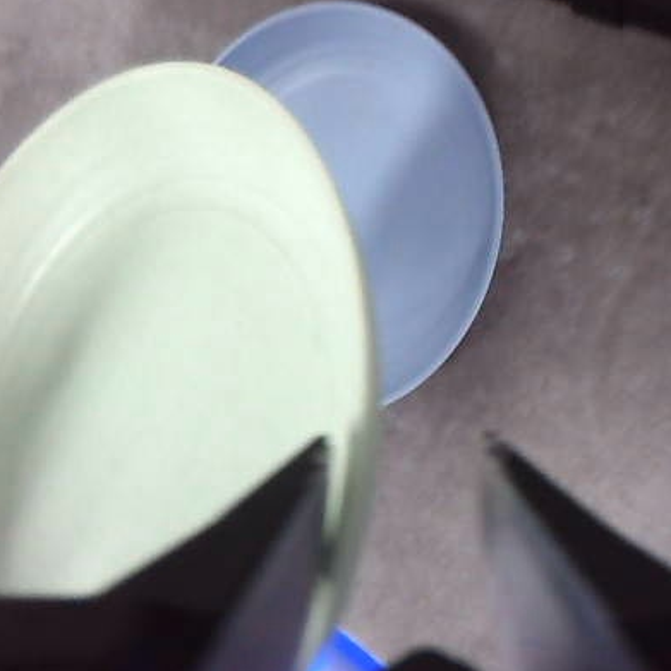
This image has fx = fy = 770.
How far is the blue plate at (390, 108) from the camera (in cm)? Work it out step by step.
Physical span: about 17.5 cm
Edge pixels: (313, 4), (469, 325)
Span in pixels = sqrt((469 - 313)^2 + (325 - 4)^2) = 357 px
Distance from the camera = focal length * physical span / span in pixels = 770 * 17.5 / 357 = 37.7 cm
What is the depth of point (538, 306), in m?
0.356
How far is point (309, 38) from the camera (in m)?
0.389
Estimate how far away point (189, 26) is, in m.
0.442
